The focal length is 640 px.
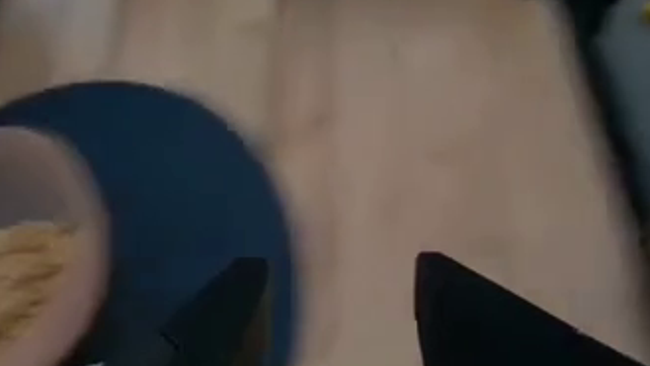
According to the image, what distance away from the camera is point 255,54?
0.467m

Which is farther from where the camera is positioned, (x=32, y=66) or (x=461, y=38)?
(x=32, y=66)

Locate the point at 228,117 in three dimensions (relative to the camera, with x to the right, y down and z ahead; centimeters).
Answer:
(-6.7, -4.5, 43.8)

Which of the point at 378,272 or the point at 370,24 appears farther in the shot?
the point at 370,24

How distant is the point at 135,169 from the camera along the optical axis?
42.6 centimetres

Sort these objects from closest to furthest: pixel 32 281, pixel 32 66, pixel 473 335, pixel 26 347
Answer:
pixel 473 335 → pixel 26 347 → pixel 32 281 → pixel 32 66

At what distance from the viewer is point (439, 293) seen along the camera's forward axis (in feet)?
0.304

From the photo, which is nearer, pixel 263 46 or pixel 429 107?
pixel 429 107

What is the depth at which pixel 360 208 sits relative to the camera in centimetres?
37.7

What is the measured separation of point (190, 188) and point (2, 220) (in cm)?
12.7

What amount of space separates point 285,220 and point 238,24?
186mm

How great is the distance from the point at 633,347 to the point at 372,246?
0.449 feet

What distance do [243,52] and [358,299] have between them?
0.217 metres

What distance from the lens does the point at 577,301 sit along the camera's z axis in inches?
12.67

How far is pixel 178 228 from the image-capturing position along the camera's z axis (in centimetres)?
39.1

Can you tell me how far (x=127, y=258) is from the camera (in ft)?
1.268

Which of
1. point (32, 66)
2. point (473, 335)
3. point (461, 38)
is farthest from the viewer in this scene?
point (32, 66)

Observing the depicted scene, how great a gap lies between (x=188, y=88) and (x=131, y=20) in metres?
0.106

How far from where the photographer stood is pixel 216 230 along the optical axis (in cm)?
38.4

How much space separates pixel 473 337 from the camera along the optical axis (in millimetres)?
83

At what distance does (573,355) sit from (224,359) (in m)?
0.038

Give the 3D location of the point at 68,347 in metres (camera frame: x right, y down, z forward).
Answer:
(-0.134, 0.086, 0.327)

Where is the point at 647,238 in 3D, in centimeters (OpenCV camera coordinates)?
(16.0, 2.8, 32.6)
